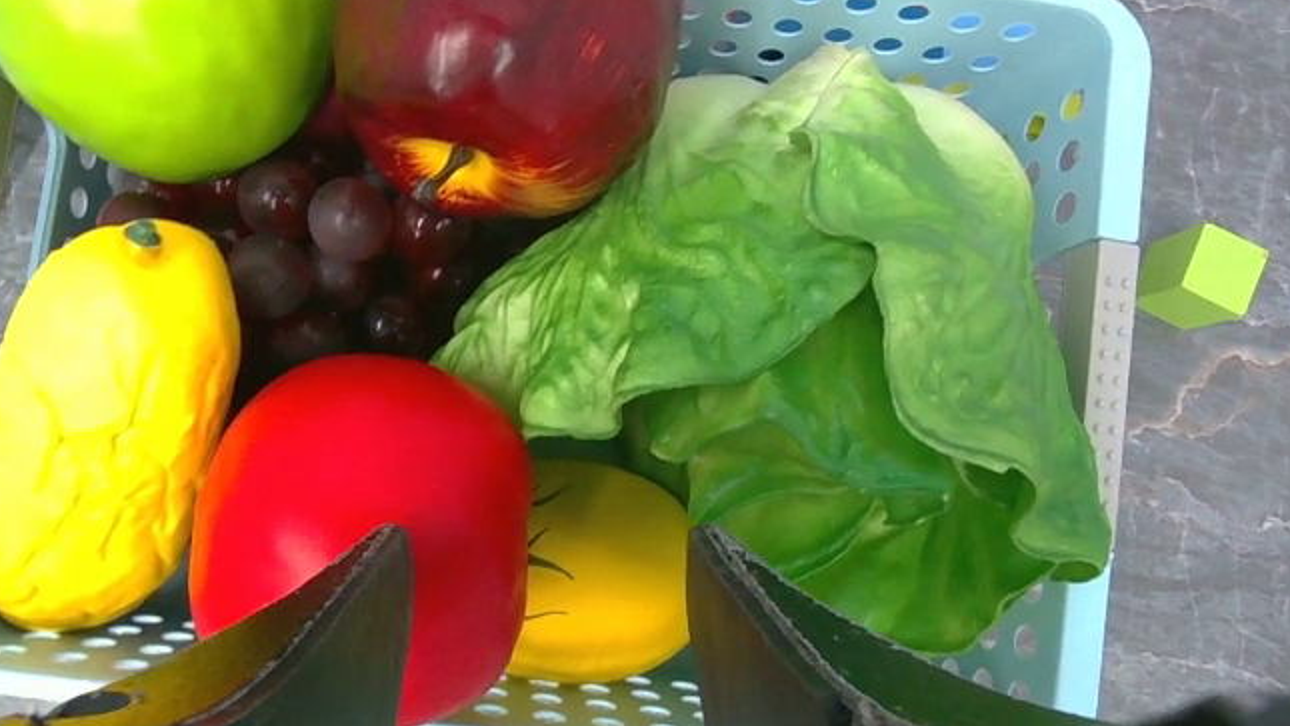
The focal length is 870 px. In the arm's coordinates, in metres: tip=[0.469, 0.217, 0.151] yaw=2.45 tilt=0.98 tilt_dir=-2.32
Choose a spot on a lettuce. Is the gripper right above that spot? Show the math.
Lettuce: pixel (775, 321)
Spot straight below the gripper: (536, 537)
Error right in the picture ≈ 0.041 m
Error up in the picture ≈ 0.039 m
Picture right, in the arm's axes = (cos(yaw), sin(yaw)) = (cos(2.45), sin(2.45)) = (-0.770, 0.638)
Picture up, in the arm's axes = (-sin(yaw), cos(yaw)) = (-0.638, -0.770)
Move = error right × picture right + error up × picture up = 0.041 × (-0.770, 0.638) + 0.039 × (-0.638, -0.770) = (-0.056, -0.004) m
Target = tip + move = (0.469, 0.217) + (-0.056, -0.004) = (0.413, 0.213) m
Length of the move = √((-0.056)² + (-0.004)²) = 0.056 m
Lined up (within 0.02 m)? 0.056 ≥ 0.02, so no
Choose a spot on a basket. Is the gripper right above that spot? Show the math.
Basket: pixel (1029, 45)
Spot straight below the gripper: (536, 537)
Error right in the picture ≈ 0.135 m
Error up in the picture ≈ 0.133 m
Picture right, in the arm's axes = (cos(yaw), sin(yaw)) = (cos(2.45), sin(2.45)) = (-0.770, 0.638)
Picture up, in the arm's axes = (-sin(yaw), cos(yaw)) = (-0.638, -0.770)
Move = error right × picture right + error up × picture up = 0.135 × (-0.770, 0.638) + 0.133 × (-0.638, -0.770) = (-0.189, -0.016) m
Target = tip + move = (0.469, 0.217) + (-0.189, -0.016) = (0.280, 0.201) m
Length of the move = √((-0.189)² + (-0.016)²) = 0.190 m
Lined up (within 0.02 m)? 0.190 ≥ 0.02, so no
